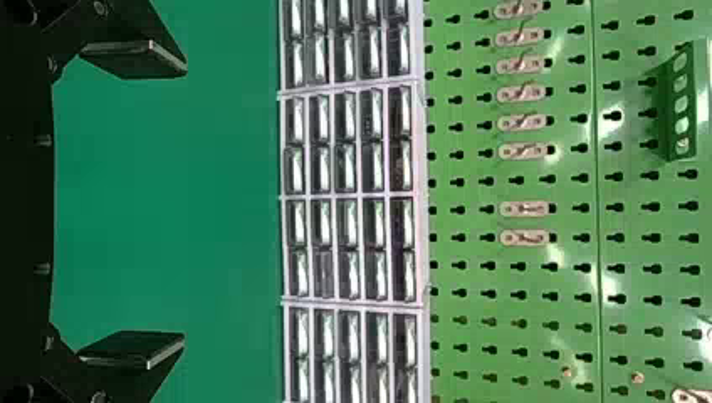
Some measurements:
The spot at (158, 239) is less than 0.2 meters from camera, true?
no

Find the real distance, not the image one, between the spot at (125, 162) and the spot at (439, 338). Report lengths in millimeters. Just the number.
569

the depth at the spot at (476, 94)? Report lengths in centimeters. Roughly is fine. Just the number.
65

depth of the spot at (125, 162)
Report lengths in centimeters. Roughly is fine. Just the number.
34

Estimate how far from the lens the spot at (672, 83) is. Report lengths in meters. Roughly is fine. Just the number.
0.54

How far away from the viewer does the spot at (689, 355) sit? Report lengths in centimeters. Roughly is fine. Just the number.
56

